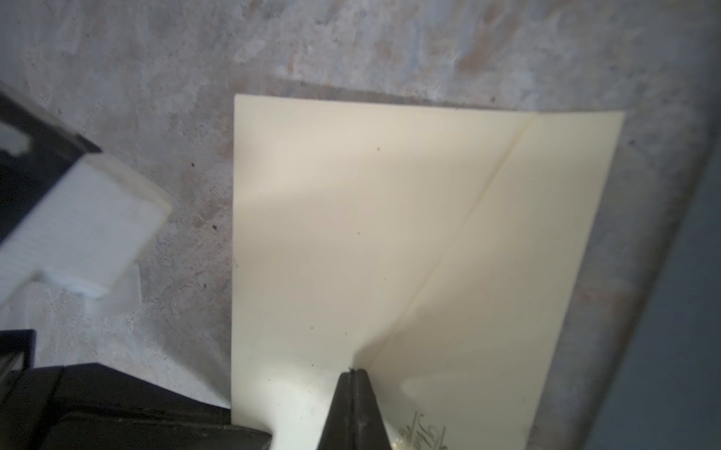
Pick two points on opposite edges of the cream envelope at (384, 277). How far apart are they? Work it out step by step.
Physical span ≈ 12.5 cm
Edge pixels: (233, 271), (572, 286)
Apparent span = sqrt((572 - 233)^2 + (286 - 271)^2) = 339 px
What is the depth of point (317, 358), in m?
0.105
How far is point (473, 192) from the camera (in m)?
0.074
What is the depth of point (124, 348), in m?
0.178
